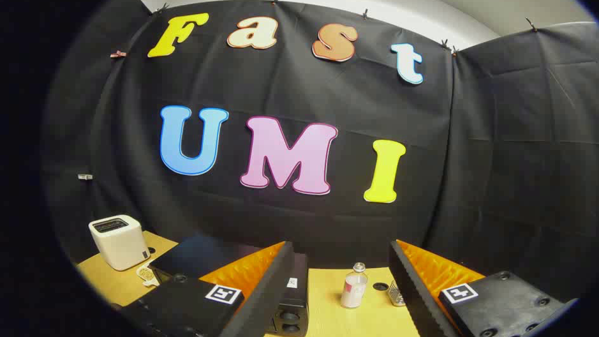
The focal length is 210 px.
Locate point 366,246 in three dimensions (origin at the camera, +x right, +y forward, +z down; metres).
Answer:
(0.284, 0.847, 0.406)

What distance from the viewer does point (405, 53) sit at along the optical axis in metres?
0.768

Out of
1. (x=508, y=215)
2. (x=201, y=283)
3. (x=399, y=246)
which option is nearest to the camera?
(x=201, y=283)

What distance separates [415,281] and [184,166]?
0.919m

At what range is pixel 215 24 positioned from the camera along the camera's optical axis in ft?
2.508

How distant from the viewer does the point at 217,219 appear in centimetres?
82.7

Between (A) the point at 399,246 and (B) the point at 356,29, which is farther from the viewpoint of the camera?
(B) the point at 356,29

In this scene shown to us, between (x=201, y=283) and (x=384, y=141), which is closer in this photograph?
(x=201, y=283)

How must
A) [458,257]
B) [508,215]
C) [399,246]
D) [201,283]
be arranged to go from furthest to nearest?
1. [458,257]
2. [508,215]
3. [399,246]
4. [201,283]

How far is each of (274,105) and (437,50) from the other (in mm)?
941

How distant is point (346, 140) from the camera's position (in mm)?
818

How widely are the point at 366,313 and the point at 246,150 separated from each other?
0.767 m

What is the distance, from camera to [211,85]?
79.2 centimetres

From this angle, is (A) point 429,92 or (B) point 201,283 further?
(A) point 429,92

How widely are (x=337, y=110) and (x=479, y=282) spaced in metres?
0.829

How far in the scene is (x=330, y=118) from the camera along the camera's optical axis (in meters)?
0.810

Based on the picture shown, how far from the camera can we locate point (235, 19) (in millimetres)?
766

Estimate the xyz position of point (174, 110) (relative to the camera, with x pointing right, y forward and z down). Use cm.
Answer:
(-58.0, 78.9, -27.8)

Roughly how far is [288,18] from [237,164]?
82.4 cm

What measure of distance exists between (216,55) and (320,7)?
0.584 m

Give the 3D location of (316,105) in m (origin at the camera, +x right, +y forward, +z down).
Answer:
(0.062, 0.802, -0.288)

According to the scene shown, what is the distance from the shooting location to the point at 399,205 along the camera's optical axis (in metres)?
0.843

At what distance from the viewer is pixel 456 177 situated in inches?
30.39
